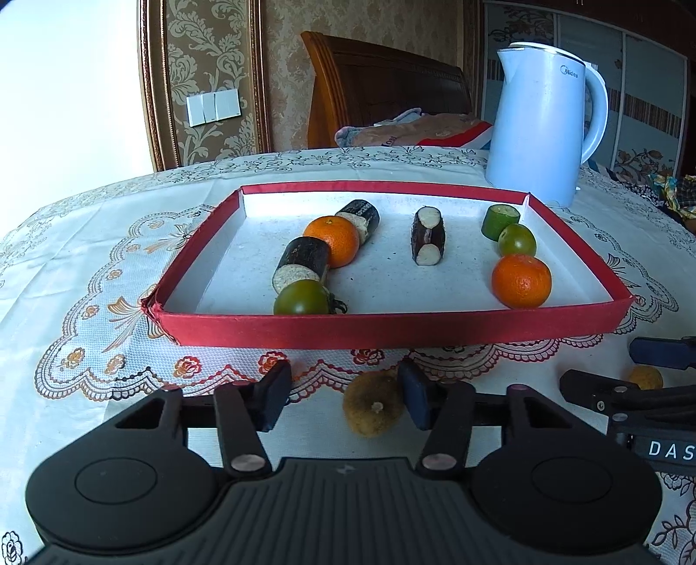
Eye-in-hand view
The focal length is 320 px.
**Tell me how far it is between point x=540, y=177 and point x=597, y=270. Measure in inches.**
8.8 inches

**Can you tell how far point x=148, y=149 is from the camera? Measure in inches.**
27.1 inches

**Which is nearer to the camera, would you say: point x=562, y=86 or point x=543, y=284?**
point x=543, y=284

